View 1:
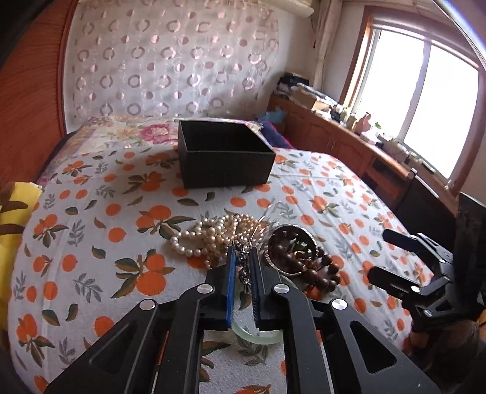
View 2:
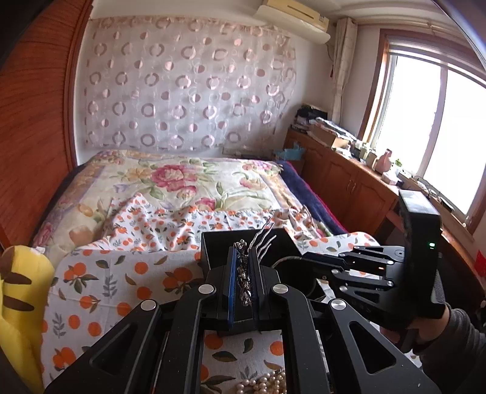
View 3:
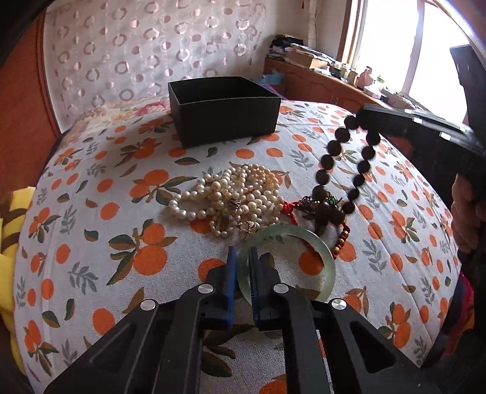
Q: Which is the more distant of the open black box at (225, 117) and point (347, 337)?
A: The open black box at (225, 117).
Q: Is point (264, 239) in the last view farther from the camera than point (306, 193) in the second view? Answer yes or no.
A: No.
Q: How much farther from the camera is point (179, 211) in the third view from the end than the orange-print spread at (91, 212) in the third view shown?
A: 74 mm.
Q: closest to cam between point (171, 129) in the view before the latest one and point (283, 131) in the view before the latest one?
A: Point (171, 129) in the view before the latest one.
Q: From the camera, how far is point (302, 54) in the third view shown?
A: ~1260 mm.
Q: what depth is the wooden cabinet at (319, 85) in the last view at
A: ~1287 mm.
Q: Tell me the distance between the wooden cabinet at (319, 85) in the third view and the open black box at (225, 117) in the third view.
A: ~1609 mm.
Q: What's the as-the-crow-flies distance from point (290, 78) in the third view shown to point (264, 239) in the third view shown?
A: ~1996 mm.
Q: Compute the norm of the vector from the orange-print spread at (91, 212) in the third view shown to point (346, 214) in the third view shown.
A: ~242 mm.
